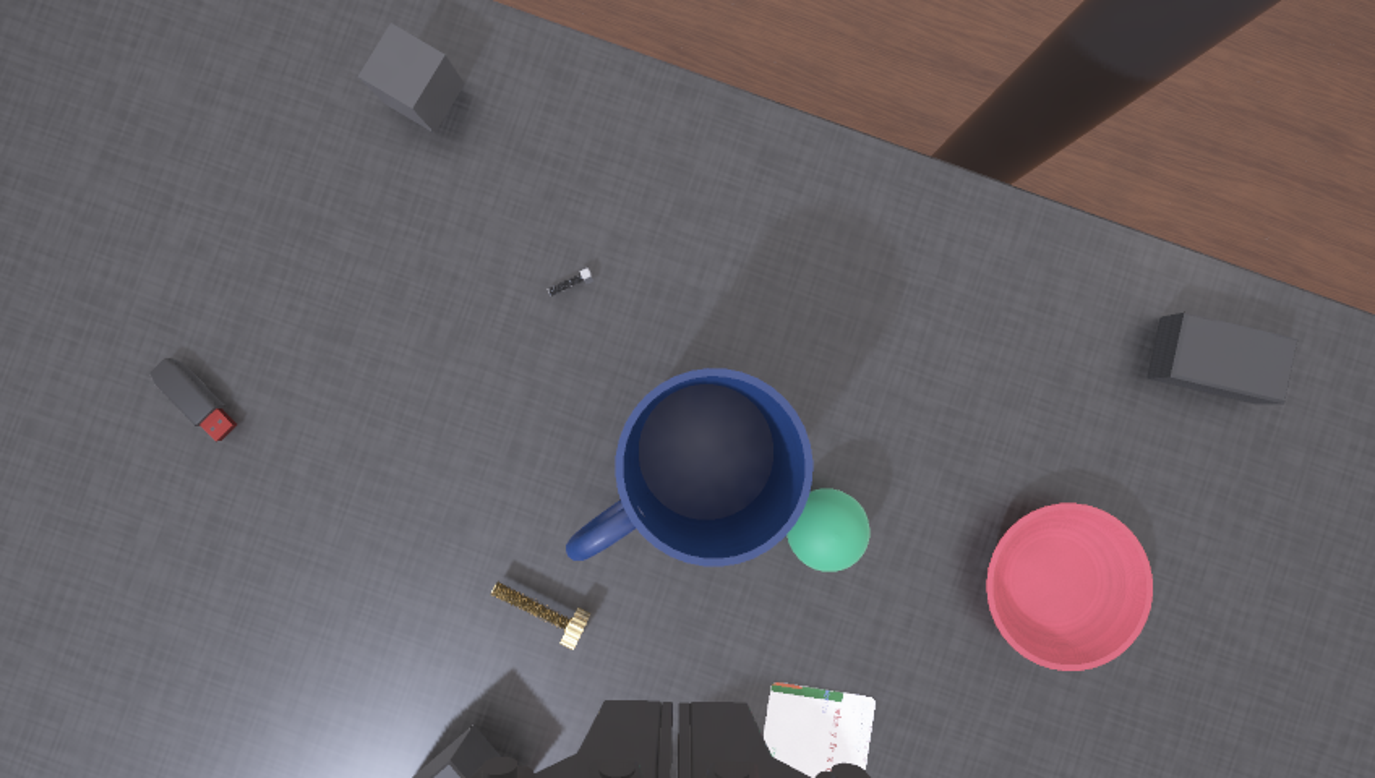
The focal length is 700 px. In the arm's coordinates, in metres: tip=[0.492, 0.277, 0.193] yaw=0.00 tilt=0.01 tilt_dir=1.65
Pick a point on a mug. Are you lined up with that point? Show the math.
Mug: at (706, 472)
Where the gripper would land: (679, 553)
Offset right in the image: about 0.012 m
Offset up in the image: about 0.022 m
Image right, in the arm's axes = (cos(yaw), sin(yaw)) = (cos(0.00), sin(0.00)) = (1.000, 0.000)
Image up, in the arm's axes = (-sin(yaw), cos(yaw)) = (0.000, 1.000)
Move = offset right * image right + offset up * image up = 0.012 * (1.000, 0.000) + 0.022 * (0.000, 1.000) = (0.012, 0.022) m
Target = tip + move = (0.492, 0.277) + (0.012, 0.022) = (0.504, 0.299) m
Length of the move = sqrt(0.012^2 + 0.022^2) = 0.025 m
Lined up (within 0.02 m)? 0.025 >= 0.02, so no
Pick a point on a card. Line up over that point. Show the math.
Card: at (818, 726)
Where the gripper would land: (679, 553)
Offset right in the image: about 0.072 m
Offset up in the image: about -0.106 m
Image right, in the arm's axes = (cos(yaw), sin(yaw)) = (cos(0.00), sin(0.00)) = (1.000, 0.000)
Image up, in the arm's axes = (-sin(yaw), cos(yaw)) = (0.000, 1.000)
Move = offset right * image right + offset up * image up = 0.072 * (1.000, 0.000) + (-0.106) * (0.000, 1.000) = (0.072, -0.106) m
Target = tip + move = (0.492, 0.277) + (0.072, -0.106) = (0.564, 0.171) m
Length of the move = sqrt(0.072^2 + (-0.106)^2) = 0.128 m
Lined up to begin with (within 0.02 m)? 0.128 >= 0.02, so no
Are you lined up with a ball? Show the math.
Ball: at (830, 530)
Where the gripper would land: (679, 553)
Offset right in the image: about 0.069 m
Offset up in the image: about 0.000 m
Image right, in the arm's axes = (cos(yaw), sin(yaw)) = (cos(0.00), sin(0.00)) = (1.000, 0.000)
Image up, in the arm's axes = (-sin(yaw), cos(yaw)) = (0.000, 1.000)
Move = offset right * image right + offset up * image up = 0.069 * (1.000, 0.000) + 0.000 * (0.000, 1.000) = (0.069, 0.000) m
Target = tip + move = (0.492, 0.277) + (0.069, 0.000) = (0.561, 0.277) m
Length of the move = sqrt(0.069^2 + 0.000^2) = 0.069 m
Lined up (within 0.02 m)? 0.069 >= 0.02, so no
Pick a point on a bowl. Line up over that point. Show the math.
Bowl: at (1069, 587)
Where the gripper would land: (679, 553)
Offset right in the image: about 0.199 m
Offset up in the image: about -0.032 m
Image right, in the arm's axes = (cos(yaw), sin(yaw)) = (cos(0.00), sin(0.00)) = (1.000, 0.000)
Image up, in the arm's axes = (-sin(yaw), cos(yaw)) = (0.000, 1.000)
Move = offset right * image right + offset up * image up = 0.199 * (1.000, 0.000) + (-0.032) * (0.000, 1.000) = (0.199, -0.032) m
Target = tip + move = (0.492, 0.277) + (0.199, -0.032) = (0.691, 0.245) m
Length of the move = sqrt(0.199^2 + (-0.032)^2) = 0.202 m
Lined up to begin with (within 0.02 m)? 0.202 >= 0.02, so no
